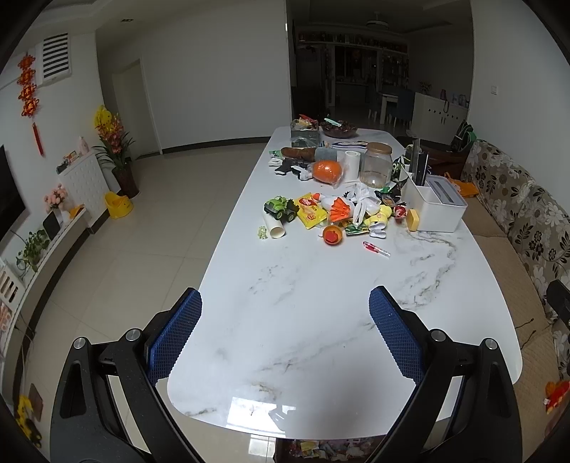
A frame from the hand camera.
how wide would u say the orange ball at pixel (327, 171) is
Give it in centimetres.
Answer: Approximately 11.0 cm.
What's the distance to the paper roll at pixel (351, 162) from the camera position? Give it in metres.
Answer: Approximately 0.745 m.
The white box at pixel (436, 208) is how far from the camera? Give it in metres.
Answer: Approximately 0.502 m.
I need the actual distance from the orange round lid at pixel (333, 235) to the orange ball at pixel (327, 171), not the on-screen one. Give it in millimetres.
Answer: Approximately 293 mm.
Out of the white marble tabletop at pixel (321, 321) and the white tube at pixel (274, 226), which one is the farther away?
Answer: The white tube.
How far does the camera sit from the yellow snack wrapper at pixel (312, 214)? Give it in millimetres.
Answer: Approximately 605 mm.
